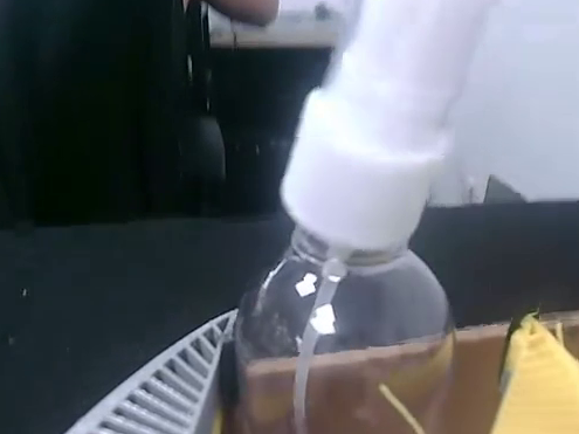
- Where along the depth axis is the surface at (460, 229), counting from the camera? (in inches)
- 13.8 inches.
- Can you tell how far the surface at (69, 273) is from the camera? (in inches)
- 11.8 inches.
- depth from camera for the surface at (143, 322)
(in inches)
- 10.3 inches.
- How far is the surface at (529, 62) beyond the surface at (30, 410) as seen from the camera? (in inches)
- 38.0 inches.
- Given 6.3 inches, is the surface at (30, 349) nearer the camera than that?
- No.
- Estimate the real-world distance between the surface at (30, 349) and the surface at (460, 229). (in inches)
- 10.2 inches.
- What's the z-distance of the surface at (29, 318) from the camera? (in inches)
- 10.4 inches.
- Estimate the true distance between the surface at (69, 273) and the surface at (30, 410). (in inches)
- 4.0 inches.
